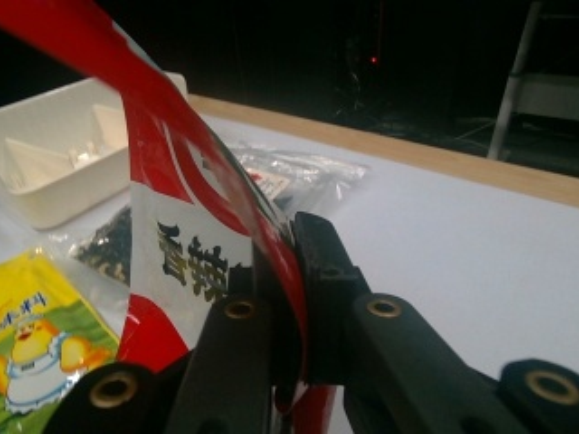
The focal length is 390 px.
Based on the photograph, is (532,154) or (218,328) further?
(532,154)

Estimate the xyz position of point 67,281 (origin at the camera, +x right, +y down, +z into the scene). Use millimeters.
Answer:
(-177, 51, 299)

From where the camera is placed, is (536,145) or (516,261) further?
(536,145)

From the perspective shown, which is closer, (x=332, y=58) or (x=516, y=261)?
(x=516, y=261)

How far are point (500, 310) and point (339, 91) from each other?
5.401 ft

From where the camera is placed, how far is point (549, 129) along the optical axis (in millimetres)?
1826

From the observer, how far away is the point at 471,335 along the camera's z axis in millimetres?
260

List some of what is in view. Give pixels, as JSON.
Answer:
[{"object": "packet", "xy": [181, 235]}]

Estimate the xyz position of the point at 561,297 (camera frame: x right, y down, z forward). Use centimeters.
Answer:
(18.4, 5.5, 28.3)

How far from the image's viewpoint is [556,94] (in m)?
1.461

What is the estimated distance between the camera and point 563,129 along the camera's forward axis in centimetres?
179.5

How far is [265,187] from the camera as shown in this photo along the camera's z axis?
41.9 cm

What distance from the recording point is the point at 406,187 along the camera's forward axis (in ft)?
1.328

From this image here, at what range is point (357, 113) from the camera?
2009mm

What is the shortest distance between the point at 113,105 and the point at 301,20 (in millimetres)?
1264

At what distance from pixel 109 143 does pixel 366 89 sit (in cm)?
171.8

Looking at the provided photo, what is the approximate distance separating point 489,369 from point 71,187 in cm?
37.3

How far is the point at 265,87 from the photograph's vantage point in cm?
176.1
